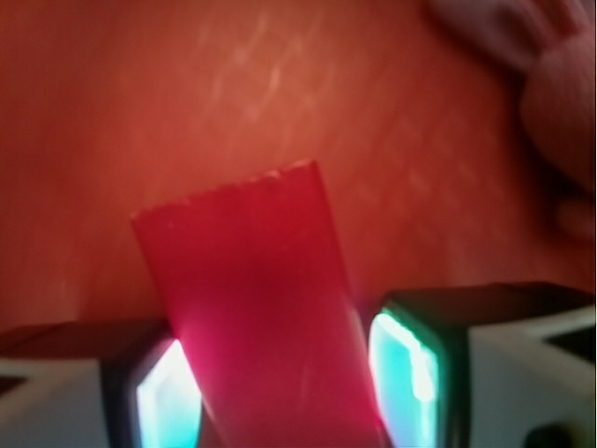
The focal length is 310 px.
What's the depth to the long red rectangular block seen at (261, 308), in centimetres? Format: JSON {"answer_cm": 5.2}
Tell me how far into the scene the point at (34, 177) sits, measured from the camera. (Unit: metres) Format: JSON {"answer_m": 0.060}
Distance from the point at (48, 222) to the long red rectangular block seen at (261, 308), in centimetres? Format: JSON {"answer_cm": 4.9}
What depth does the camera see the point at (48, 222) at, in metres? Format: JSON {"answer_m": 0.061}
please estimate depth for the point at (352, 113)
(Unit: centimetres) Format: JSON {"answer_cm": 6.3}
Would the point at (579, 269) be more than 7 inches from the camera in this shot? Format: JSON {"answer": false}
